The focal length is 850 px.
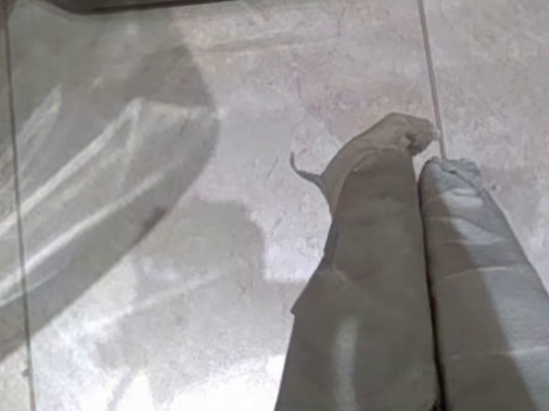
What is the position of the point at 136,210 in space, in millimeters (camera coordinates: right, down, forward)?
(-105, 3, 663)

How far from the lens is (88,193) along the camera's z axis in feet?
2.191

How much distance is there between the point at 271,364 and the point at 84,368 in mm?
139

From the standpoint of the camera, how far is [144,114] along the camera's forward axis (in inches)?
26.58

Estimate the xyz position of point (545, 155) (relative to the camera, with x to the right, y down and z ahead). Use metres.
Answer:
(0.208, -0.039, 0.644)

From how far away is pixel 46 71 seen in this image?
0.687 metres

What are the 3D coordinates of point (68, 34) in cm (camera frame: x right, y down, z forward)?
(-16.2, -13.6, 69.0)

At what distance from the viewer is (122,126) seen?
2.214 ft

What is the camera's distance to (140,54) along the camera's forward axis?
68.3cm

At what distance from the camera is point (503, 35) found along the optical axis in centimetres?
66.3

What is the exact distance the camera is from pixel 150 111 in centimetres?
67.5

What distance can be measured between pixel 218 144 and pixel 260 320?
139 mm

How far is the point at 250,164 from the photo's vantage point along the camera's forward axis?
0.662 meters

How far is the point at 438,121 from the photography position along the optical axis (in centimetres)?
65.5

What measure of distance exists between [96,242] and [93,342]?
75 millimetres
